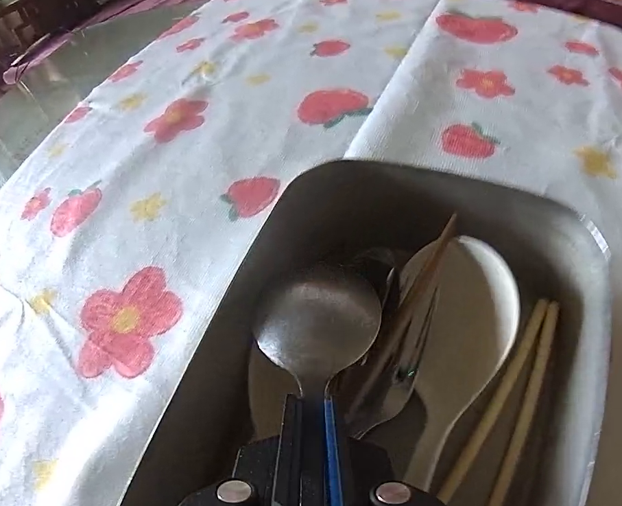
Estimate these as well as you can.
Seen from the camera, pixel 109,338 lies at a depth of 0.20 meters.
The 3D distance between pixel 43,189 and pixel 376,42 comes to 0.31 meters.
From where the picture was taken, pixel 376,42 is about 0.34 meters away.
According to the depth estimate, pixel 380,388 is 0.15 meters from the camera.
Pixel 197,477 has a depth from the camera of 0.13 meters.
